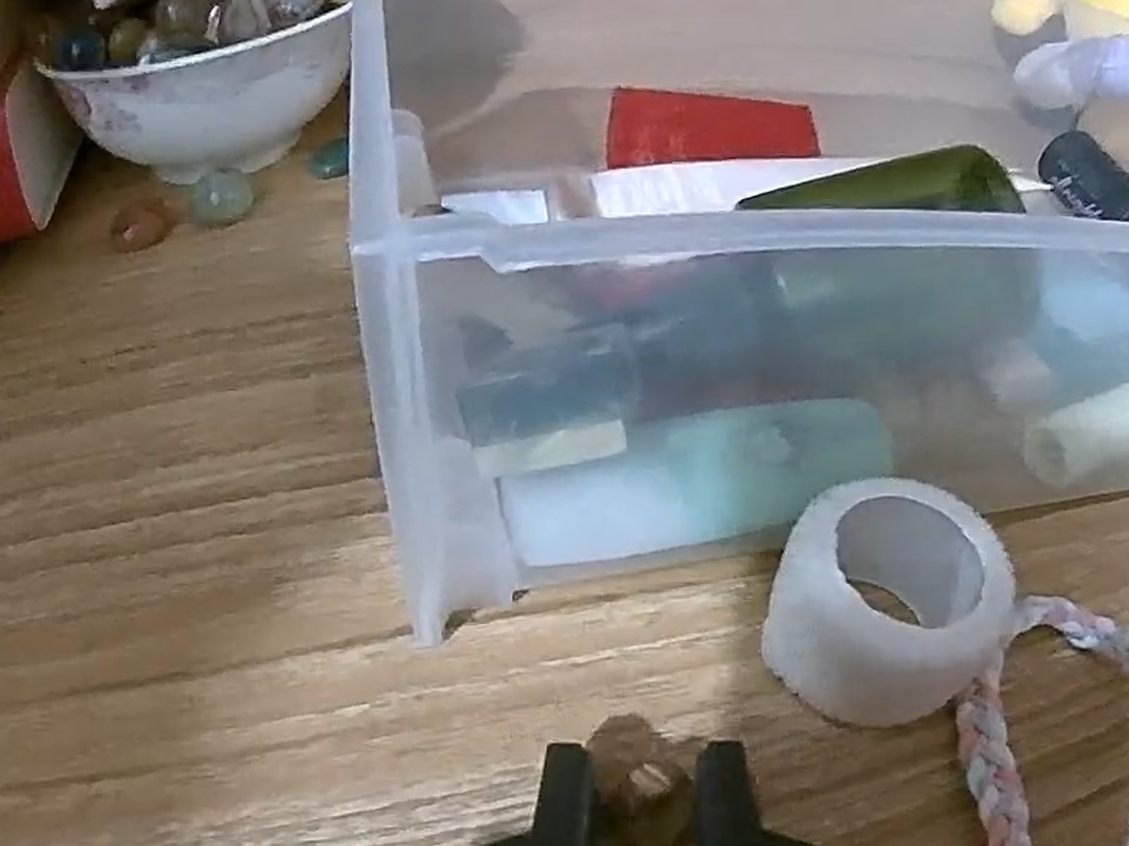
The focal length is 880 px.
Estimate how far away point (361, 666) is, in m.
0.141
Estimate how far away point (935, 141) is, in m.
0.273
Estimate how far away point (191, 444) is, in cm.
16.6
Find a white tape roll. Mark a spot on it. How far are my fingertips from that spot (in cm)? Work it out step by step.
Where the fingertips would meet: at (647, 780), depth: about 13.1 cm
White tape roll: at (907, 538), depth: about 15.0 cm
Forward = object depth - fingertip depth = 15.0 - 13.1 = 1.9 cm
Right of the fingertips: about 4.6 cm
Down from the fingertips: about -3.7 cm
Distance = sqrt(forward^2 + right^2 + down^2) = sqrt(1.9^2 + 4.6^2 + (-3.7)^2) = 6.2 cm
